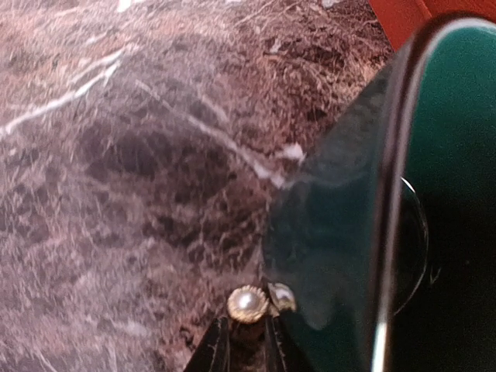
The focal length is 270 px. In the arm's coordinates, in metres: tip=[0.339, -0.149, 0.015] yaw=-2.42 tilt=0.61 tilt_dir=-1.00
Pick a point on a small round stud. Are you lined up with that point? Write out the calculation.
Small round stud: pixel (246, 301)
Spot straight below the gripper: (246, 324)
Gap right in the image ≈ 0.000 m
Gap up in the image ≈ 0.011 m
Image right, in the arm's axes = (cos(yaw), sin(yaw)) = (cos(-2.42), sin(-2.42)) = (-0.751, -0.661)
Image up, in the arm's axes = (-sin(yaw), cos(yaw)) = (0.661, -0.751)
Move = gap right · image right + gap up · image up = 0.000 · (-0.751, -0.661) + 0.011 · (0.661, -0.751) = (0.007, -0.008) m
Target = tip + move = (0.339, -0.149) + (0.007, -0.008) = (0.346, -0.157) m
Distance to move = √(0.007² + (-0.008)²) = 0.011 m
Lined up (within 0.02 m)? 0.011 < 0.02, so yes
